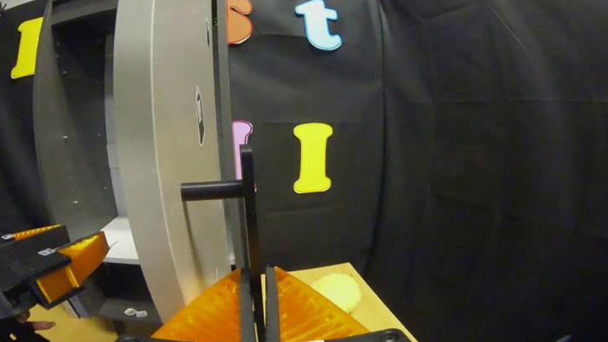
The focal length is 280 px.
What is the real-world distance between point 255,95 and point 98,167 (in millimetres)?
560

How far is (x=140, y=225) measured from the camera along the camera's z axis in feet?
0.322

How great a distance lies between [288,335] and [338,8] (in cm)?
115.5

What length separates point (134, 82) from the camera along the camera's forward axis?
85mm

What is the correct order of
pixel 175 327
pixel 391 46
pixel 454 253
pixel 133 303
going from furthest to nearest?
pixel 391 46
pixel 454 253
pixel 133 303
pixel 175 327

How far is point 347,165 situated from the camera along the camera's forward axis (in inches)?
40.45

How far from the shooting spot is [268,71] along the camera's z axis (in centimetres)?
86.2

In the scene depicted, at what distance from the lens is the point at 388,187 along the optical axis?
106.8 centimetres

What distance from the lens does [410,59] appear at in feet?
2.868

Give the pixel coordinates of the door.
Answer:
(162, 115)

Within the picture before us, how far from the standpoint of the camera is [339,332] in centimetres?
8.0

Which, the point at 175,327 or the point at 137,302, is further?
the point at 137,302

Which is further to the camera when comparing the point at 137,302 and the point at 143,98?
the point at 137,302

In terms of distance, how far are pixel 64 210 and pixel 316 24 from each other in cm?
102.4

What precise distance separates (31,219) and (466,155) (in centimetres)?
149.3

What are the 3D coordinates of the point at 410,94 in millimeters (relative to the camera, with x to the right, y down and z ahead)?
(401, -305, 910)

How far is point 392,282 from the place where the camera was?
3.390 feet

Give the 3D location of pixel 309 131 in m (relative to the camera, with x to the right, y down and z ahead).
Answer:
(0.020, -0.158, 0.953)
